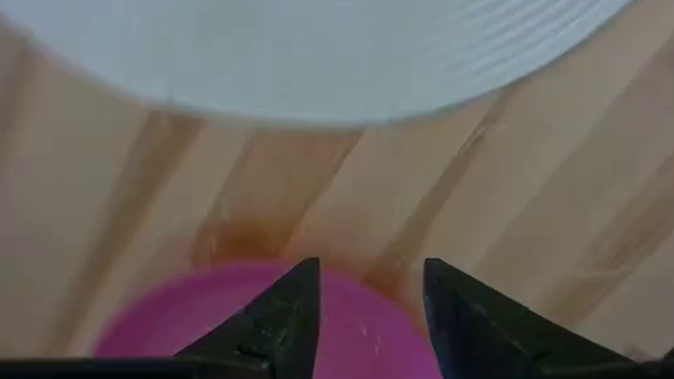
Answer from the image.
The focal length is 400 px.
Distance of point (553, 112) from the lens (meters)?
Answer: 0.188 meters.
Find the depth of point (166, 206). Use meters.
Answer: 0.197 meters.
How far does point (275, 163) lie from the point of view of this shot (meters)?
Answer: 0.191 meters.
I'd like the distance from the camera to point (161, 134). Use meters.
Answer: 0.184 meters.
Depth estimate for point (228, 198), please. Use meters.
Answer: 0.196 meters.
